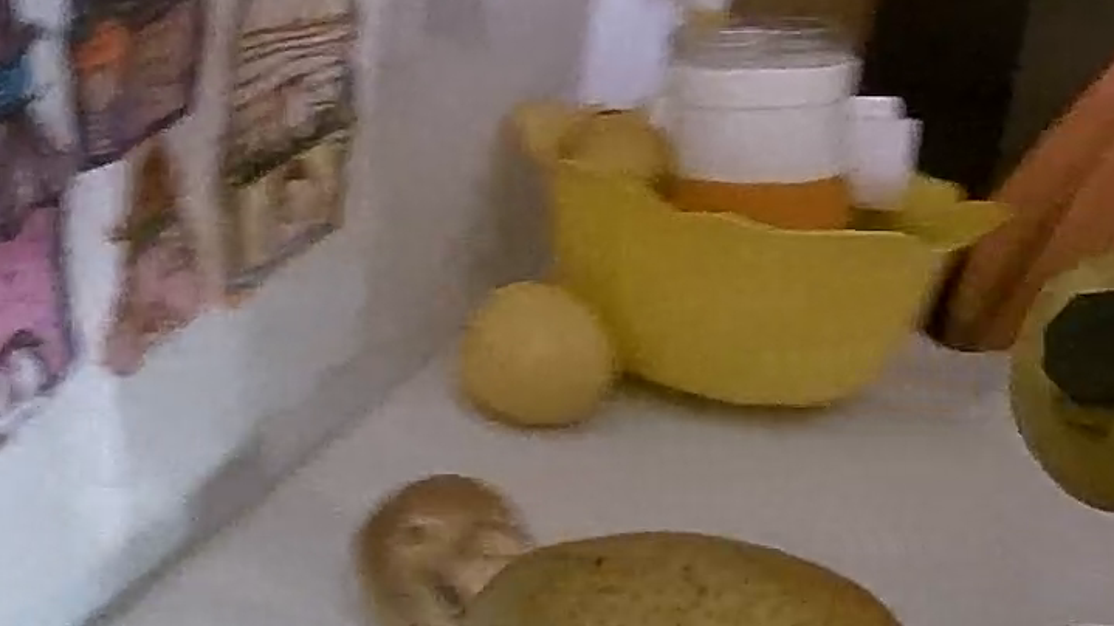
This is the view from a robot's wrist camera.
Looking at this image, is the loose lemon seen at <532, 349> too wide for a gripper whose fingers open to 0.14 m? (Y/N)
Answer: N
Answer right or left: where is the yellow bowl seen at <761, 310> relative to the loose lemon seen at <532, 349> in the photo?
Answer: Right
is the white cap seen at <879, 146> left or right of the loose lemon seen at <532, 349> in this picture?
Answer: Right
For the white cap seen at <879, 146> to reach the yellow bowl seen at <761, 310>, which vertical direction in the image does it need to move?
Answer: Down
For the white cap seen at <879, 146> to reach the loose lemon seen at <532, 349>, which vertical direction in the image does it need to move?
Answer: Down
